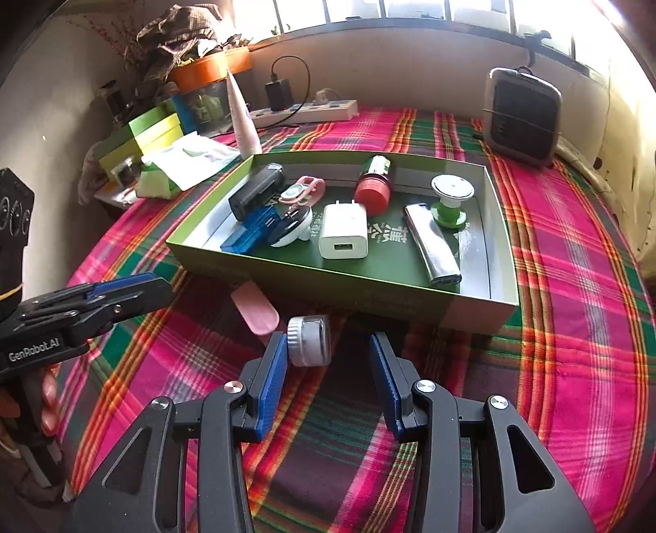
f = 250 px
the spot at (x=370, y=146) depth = 298 mm
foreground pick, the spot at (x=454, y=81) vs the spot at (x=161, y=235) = The spot at (x=161, y=235)
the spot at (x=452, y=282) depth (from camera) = 147 mm
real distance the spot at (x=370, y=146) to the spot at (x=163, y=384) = 338 mm
